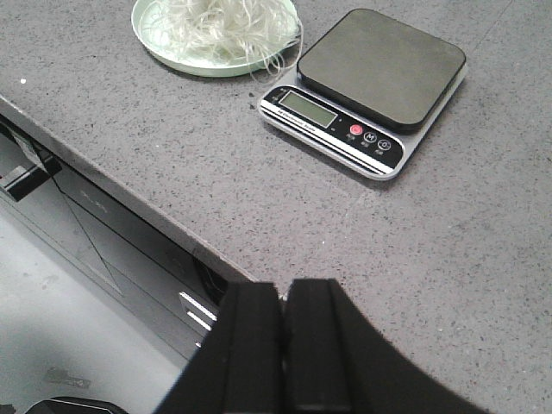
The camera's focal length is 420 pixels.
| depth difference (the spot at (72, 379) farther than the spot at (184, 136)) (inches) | 27.5 |
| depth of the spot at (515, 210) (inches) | 14.9 |
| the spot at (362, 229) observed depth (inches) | 14.0 |
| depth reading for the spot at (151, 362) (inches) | 44.7 |
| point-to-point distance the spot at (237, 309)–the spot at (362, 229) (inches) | 10.7 |
